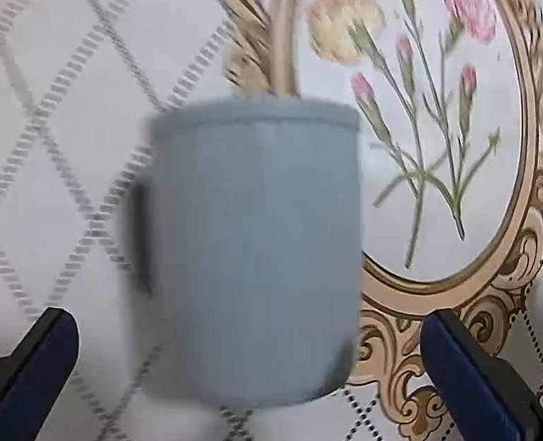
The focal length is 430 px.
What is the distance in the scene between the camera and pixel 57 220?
0.212 metres

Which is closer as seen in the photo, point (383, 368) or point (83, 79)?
point (83, 79)

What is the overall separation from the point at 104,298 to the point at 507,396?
0.196 meters

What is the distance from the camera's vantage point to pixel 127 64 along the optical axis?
0.215 meters

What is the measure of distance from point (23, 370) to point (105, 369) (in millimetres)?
145

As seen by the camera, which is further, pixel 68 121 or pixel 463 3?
pixel 463 3

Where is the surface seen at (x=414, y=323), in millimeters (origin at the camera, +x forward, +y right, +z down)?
(235, 83, 60)

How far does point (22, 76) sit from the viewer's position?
20.8 cm

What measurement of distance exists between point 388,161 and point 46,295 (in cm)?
20.3

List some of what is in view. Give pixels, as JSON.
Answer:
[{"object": "grey ribbed cup", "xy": [258, 251]}]

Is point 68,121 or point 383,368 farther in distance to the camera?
point 383,368

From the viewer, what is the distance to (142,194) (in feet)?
0.713

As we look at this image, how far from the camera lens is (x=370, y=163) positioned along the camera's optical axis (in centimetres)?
23.1

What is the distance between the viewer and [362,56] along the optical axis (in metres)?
0.230

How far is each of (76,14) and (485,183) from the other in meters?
0.264

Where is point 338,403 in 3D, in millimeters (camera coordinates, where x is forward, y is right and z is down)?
(230, 39, 105)

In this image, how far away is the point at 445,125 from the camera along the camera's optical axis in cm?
23.7

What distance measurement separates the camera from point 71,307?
21.3cm
